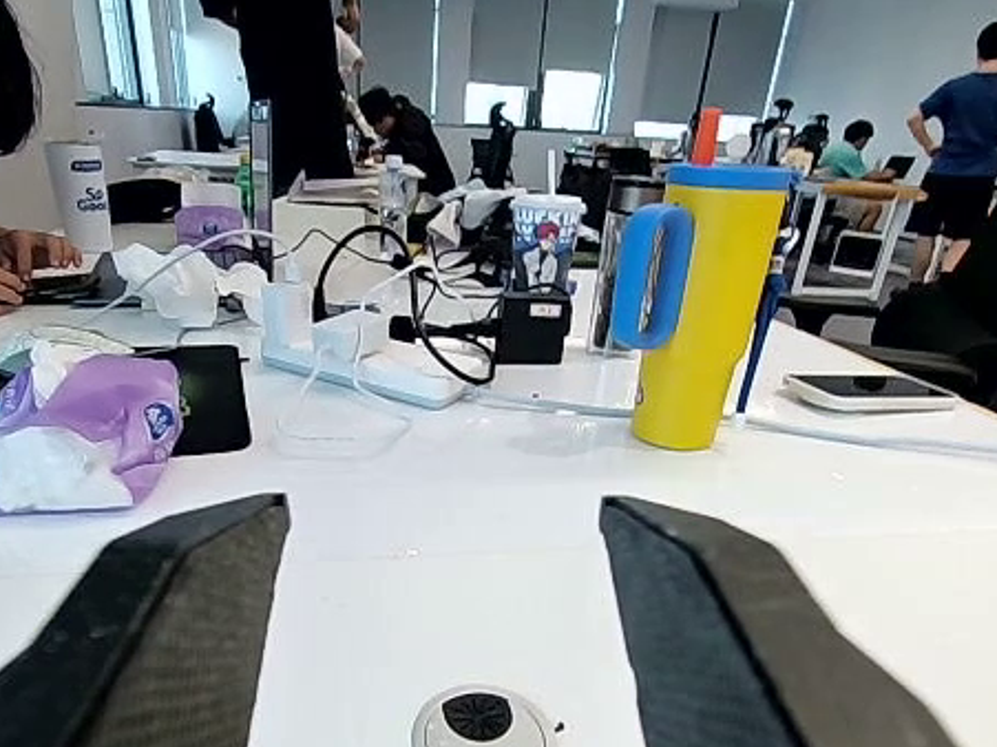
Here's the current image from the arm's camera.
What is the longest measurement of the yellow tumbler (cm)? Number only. 20.9
